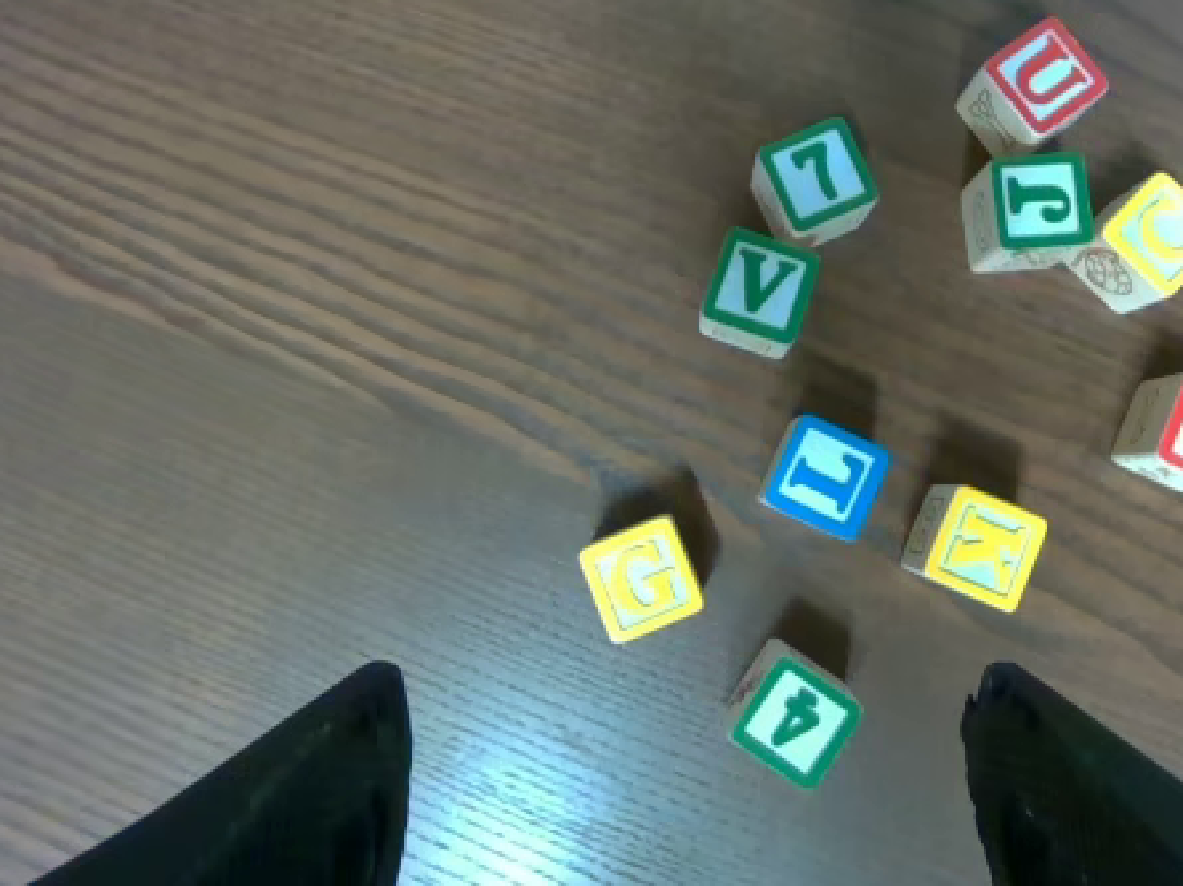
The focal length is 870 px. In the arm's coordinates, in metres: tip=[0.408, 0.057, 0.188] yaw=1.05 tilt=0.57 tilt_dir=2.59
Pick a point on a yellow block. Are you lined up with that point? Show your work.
Yellow block: pixel (636, 565)
Spot straight below the gripper: (667, 583)
Error right in the image ≈ -0.009 m
Error up in the image ≈ 0.005 m
Image right, in the arm's axes = (cos(yaw), sin(yaw)) = (cos(1.05), sin(1.05)) = (0.498, 0.867)
Image up, in the arm's axes = (-sin(yaw), cos(yaw)) = (-0.867, 0.498)
Move = error right × image right + error up × image up = -0.009 × (0.498, 0.867) + 0.005 × (-0.867, 0.498) = (-0.009, -0.005) m
Target = tip + move = (0.408, 0.057) + (-0.009, -0.005) = (0.399, 0.052) m
Distance to move = √((-0.009)² + (-0.005)²) = 0.010 m
Lined up (within 0.02 m)? 0.010 < 0.02, so yes
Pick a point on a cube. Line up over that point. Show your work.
Cube: pixel (1038, 83)
Spot straight below the gripper: (667, 583)
Error right in the image ≈ 0.116 m
Error up in the image ≈ 0.155 m
Image right, in the arm's axes = (cos(yaw), sin(yaw)) = (cos(1.05), sin(1.05)) = (0.498, 0.867)
Image up, in the arm's axes = (-sin(yaw), cos(yaw)) = (-0.867, 0.498)
Move = error right × image right + error up × image up = 0.116 × (0.498, 0.867) + 0.155 × (-0.867, 0.498) = (-0.077, 0.178) m
Target = tip + move = (0.408, 0.057) + (-0.077, 0.178) = (0.331, 0.235) m
Distance to move = √((-0.077)² + 0.178²) = 0.194 m
Lined up already (within 0.02 m)? 0.194 ≥ 0.02, so no
